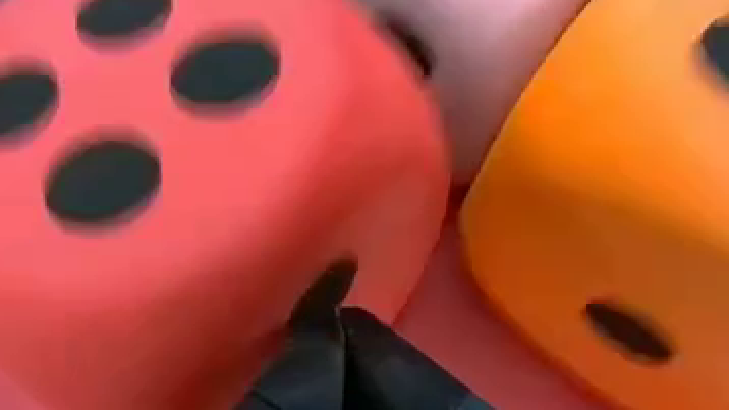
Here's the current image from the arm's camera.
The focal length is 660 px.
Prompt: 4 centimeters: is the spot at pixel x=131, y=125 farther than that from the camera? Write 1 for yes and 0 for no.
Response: 1

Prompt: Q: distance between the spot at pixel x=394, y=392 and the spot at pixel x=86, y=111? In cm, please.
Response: 6.5 centimeters

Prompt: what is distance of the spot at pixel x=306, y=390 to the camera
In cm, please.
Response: 7.4 centimeters

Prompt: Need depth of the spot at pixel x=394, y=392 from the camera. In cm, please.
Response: 7.5 centimeters

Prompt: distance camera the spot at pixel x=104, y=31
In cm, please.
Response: 10.9 centimeters

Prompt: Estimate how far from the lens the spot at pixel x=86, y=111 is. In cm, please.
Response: 10.1 centimeters

